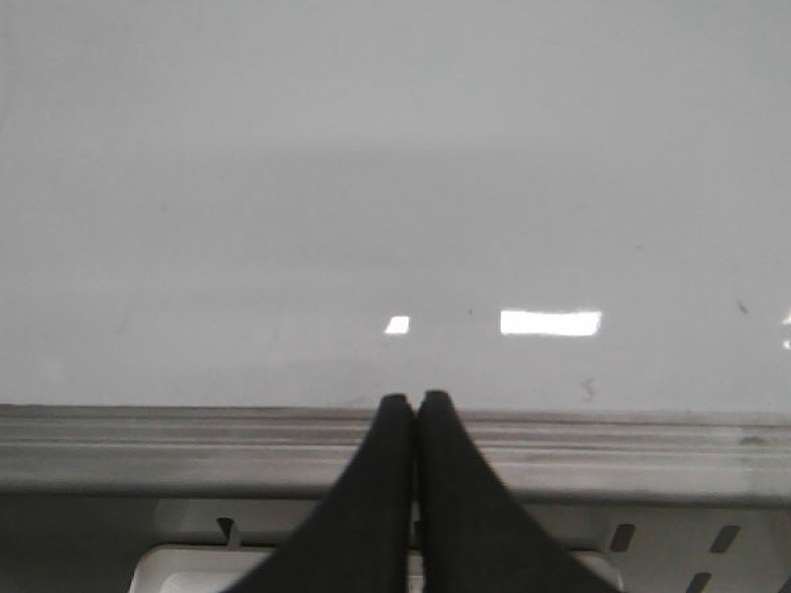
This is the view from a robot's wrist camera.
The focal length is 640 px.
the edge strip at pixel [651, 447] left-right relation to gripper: right
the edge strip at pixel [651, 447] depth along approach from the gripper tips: 0.9 in
